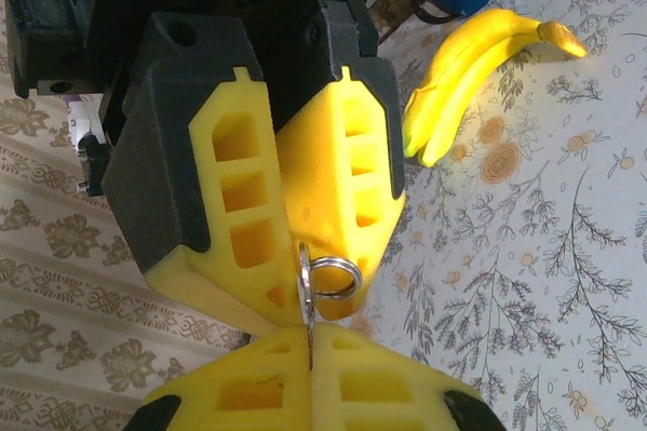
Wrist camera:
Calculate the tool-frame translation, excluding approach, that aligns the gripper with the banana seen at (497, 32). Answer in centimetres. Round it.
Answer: right 17 centimetres and up 4 centimetres
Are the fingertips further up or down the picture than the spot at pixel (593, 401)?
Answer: up
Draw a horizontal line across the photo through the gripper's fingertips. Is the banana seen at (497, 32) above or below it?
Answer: above
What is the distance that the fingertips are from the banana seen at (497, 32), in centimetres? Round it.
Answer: 37 centimetres
